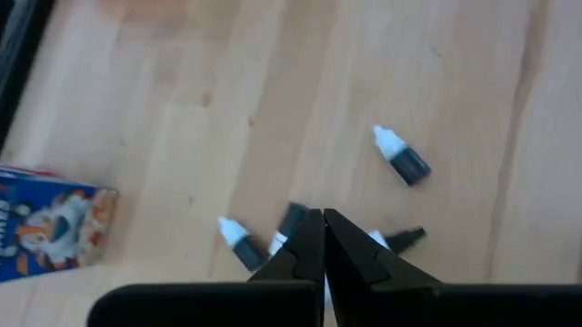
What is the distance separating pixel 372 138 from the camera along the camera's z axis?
0.22 m

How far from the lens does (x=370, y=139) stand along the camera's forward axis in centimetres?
22.1

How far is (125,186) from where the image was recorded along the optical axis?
0.923ft

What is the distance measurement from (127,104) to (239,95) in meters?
0.12

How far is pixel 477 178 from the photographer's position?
19.5 centimetres

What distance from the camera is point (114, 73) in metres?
0.31

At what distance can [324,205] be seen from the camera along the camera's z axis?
0.22m

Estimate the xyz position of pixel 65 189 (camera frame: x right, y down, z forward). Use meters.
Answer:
(-0.179, 0.021, 0.235)

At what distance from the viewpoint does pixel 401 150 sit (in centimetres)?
19.7

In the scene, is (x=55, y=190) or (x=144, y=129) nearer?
(x=55, y=190)

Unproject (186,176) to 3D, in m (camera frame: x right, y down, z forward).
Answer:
(-0.093, 0.012, 0.263)

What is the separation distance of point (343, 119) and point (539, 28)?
144 mm

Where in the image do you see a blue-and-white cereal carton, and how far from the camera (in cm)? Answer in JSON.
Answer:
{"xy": [48, 228], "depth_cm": 22.7}

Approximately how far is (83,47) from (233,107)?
21.0 cm

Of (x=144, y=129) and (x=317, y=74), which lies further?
(x=144, y=129)

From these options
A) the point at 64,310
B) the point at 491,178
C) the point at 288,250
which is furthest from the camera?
the point at 64,310

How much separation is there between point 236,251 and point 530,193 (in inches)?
7.88

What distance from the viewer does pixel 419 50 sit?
221 millimetres
